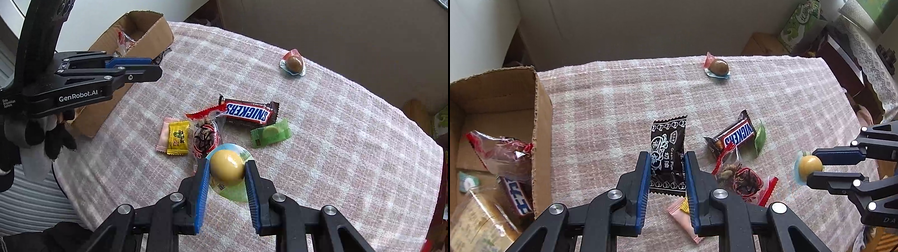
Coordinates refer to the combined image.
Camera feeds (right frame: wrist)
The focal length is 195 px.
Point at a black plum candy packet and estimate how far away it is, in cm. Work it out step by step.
Location: (669, 150)
Endpoints: (667, 193), (668, 118)
Apparent span = √((668 - 667)² + (193 - 118)²) = 75 px
True span ≈ 4.9 cm
Depth = focal length × true span / apparent span = 195 × 4.9 / 75 = 12.7 cm
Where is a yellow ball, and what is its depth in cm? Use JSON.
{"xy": [810, 165], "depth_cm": 13.2}
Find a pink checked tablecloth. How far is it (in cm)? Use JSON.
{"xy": [608, 118], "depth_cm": 20.9}
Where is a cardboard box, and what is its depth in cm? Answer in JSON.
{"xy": [544, 112], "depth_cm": 16.1}
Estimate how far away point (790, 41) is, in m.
0.78
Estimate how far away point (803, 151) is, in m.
0.24
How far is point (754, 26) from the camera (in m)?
0.76
